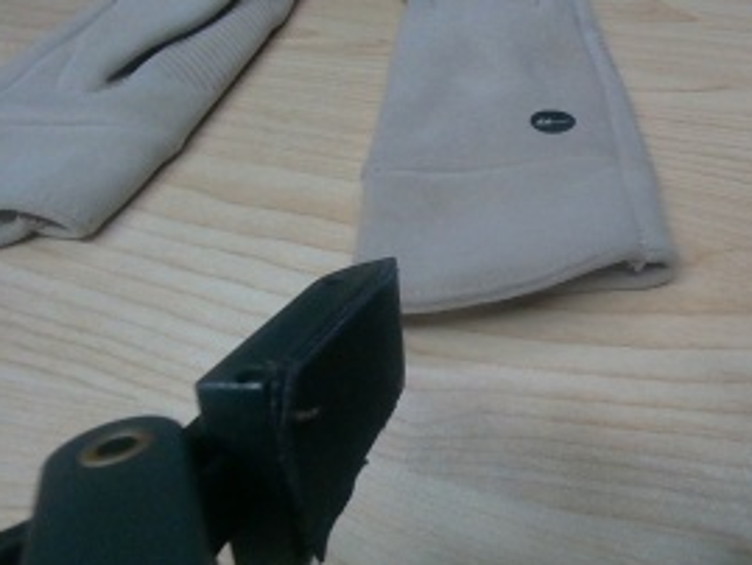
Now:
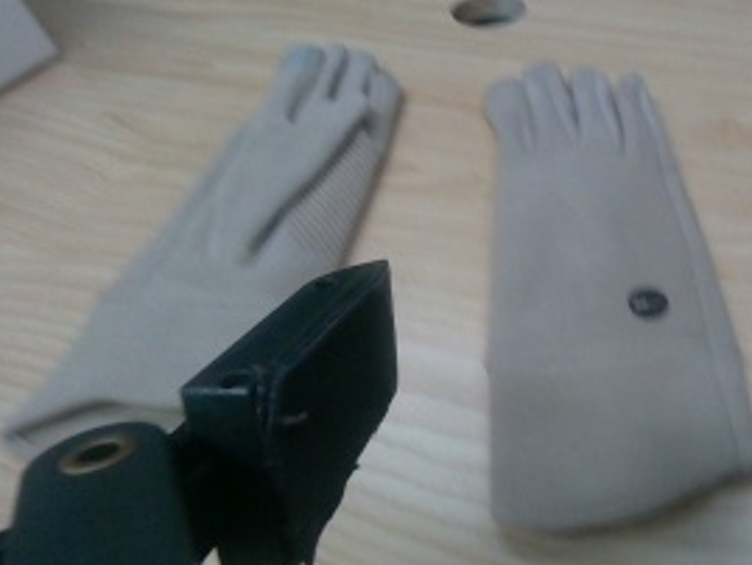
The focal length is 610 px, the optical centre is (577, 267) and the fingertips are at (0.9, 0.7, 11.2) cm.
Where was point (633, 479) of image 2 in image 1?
[516, 258]
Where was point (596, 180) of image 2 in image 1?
[506, 23]
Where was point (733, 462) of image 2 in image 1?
[635, 247]
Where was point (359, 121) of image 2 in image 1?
out of view
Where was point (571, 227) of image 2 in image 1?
[474, 61]
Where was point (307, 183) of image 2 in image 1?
[186, 29]
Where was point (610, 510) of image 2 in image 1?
[485, 288]
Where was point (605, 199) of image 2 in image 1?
[514, 39]
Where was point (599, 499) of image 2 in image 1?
[474, 281]
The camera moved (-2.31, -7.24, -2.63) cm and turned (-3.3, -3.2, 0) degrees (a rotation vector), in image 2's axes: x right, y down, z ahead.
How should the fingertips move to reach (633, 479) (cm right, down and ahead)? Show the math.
In image 1: (516, 258)
Lens distortion: small
Corrected for the turn = (516, 258) rotated by (3.3, 3.2, 0) degrees = (550, 223)
Parallax in y = 223 − 479 = -256 px
Pixels from centre = 223 − 267 = -44 px
Depth = (focal length × move down − pixels from centre × move ahead) / parallax = (610 × (-7.24) − (-44) × (-2.63)) / (-256) = (-4416.4 − 115.72) / (-256) = -4532.12 / (-256) = 17.7 cm
Right of the camera = (x − centre x) × depth / focal length = (633 − 577) × 17.7 / 610 = 1.6 cm
Down from the camera = (y − centre y) × depth / focal length = (479 − 267) × 17.7 / 610 = 6.2 cm
Offset = (right, down, depth) − fingertips = (1.6, 6.2, 17.7) − (0.9, 0.7, 11.2) = (0.7, 5.5, 6.5) cm
Between the fingers? no
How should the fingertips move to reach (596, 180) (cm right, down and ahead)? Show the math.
In image 1: (506, 23)
Lens distortion: small
Corrected for the turn = (506, 23) rotated by (3.3, 3.2, 0) degrees = (539, -17)
Parallax in y = -17 − 180 = -197 px
Pixels from centre = -17 − 267 = -284 px
Depth = (focal length × move down − pixels from centre × move ahead) / parallax = (610 × (-7.24) − (-284) × (-2.63)) / (-197) = (-4416.4 − 746.92) / (-197) = -5163.32 / (-197) = 26.2 cm
Right of the camera = (x − centre x) × depth / focal length = (596 − 577) × 26.2 / 610 = 0.8 cm
Down from the camera = (y − centre y) × depth / focal length = (180 − 267) × 26.2 / 610 = -3.7 cm
Offset = (right, down, depth) − fingertips = (0.8, -3.7, 26.2) − (0.9, 0.7, 11.2) = (-0.1, -4.4, 15.0) cm
Between the fingers? no
